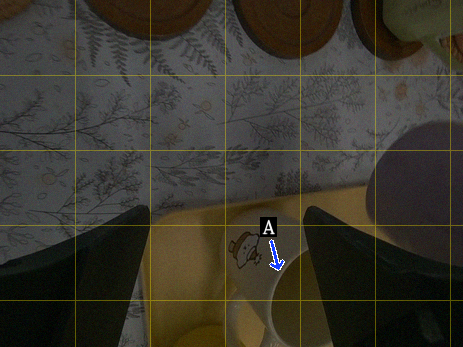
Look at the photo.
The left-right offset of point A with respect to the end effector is 3.2 centimeters right.
